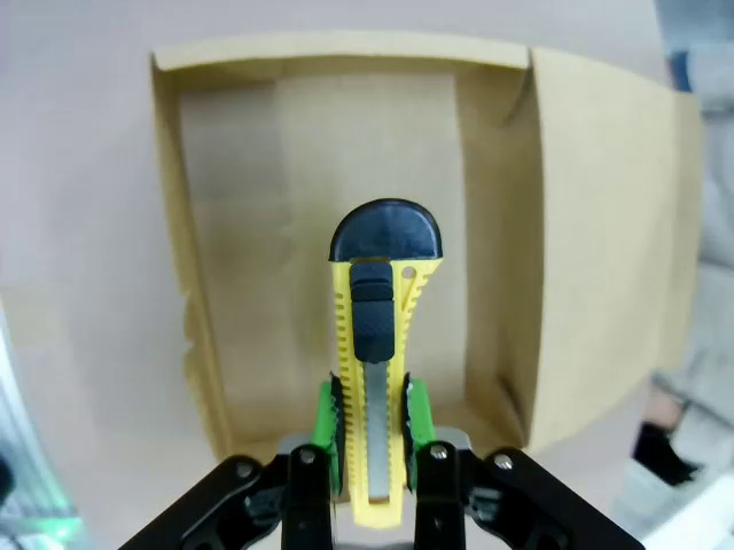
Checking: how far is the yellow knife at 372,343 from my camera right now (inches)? 5.0 in
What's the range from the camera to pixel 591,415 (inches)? 10.1 in
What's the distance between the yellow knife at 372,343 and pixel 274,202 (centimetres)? 15.1 cm
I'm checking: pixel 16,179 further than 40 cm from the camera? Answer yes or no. no
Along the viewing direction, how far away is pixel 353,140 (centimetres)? 25.2 cm
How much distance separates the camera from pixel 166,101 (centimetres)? 17.2 cm
